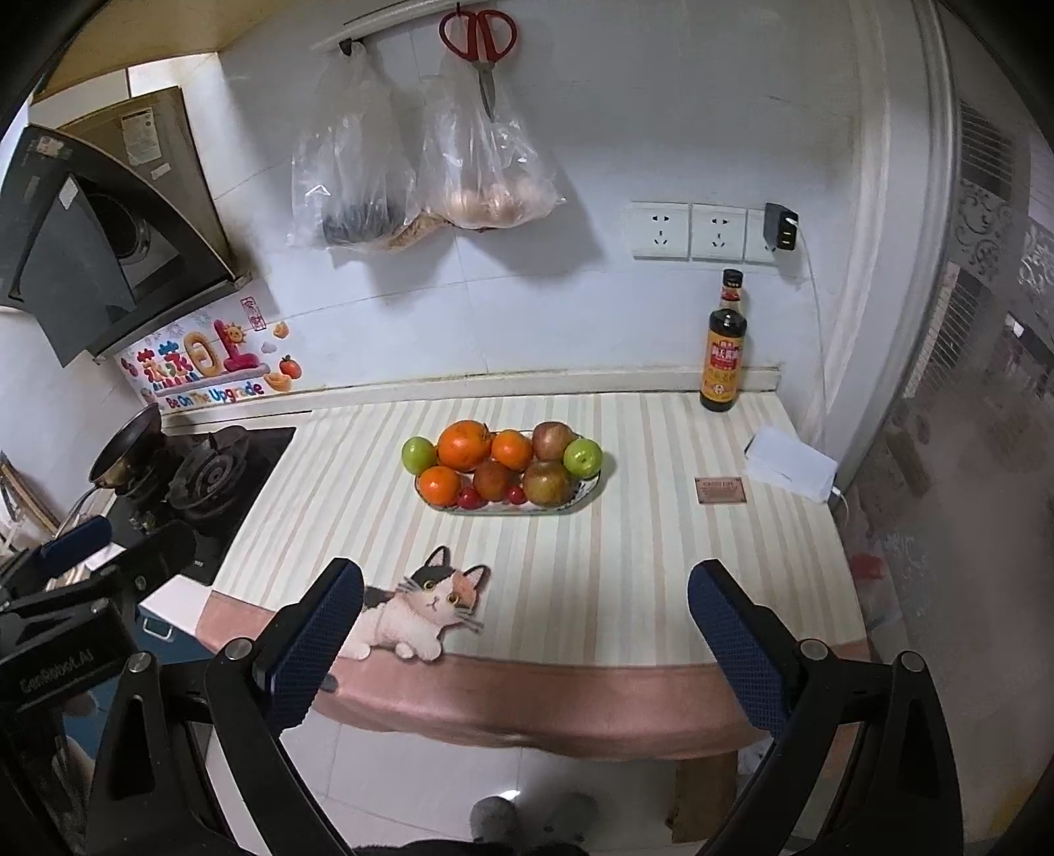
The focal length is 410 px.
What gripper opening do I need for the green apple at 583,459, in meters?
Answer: The true width of the green apple at 583,459 is 0.054 meters.
